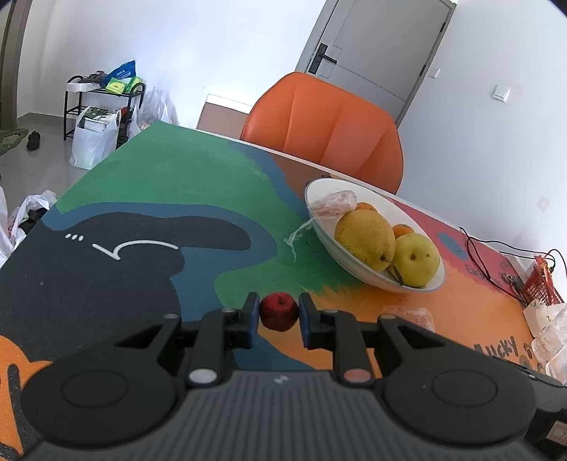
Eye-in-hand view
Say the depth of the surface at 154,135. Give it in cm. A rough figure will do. 36
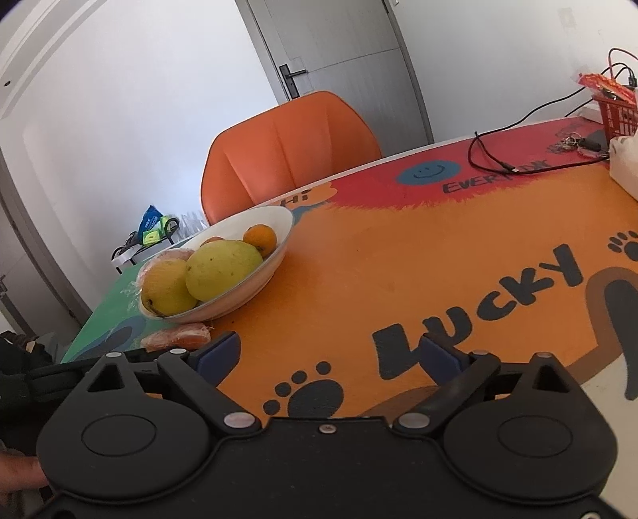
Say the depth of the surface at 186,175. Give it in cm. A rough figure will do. 181
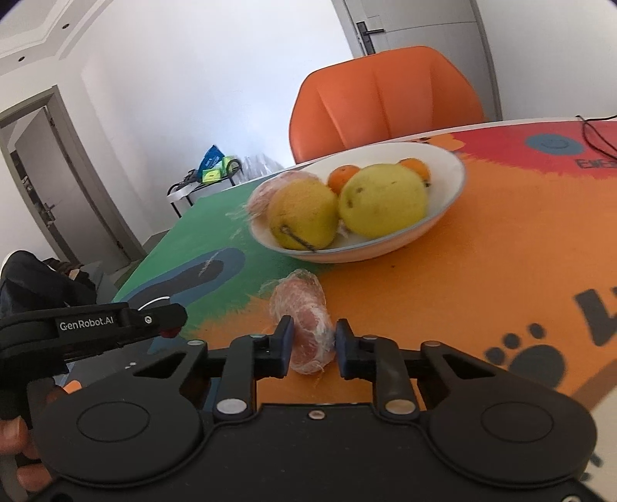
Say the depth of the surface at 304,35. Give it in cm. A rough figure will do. 138
